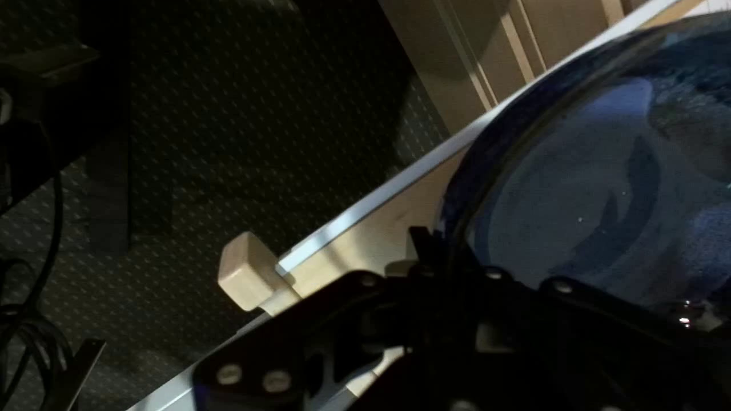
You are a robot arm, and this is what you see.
[request] At which pixel can you see the bowl, and how far away, in cm? Not visible? Then just say "n/a".
[reply] x=571, y=200, 19.7 cm
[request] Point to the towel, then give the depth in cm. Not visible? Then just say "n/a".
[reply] n/a
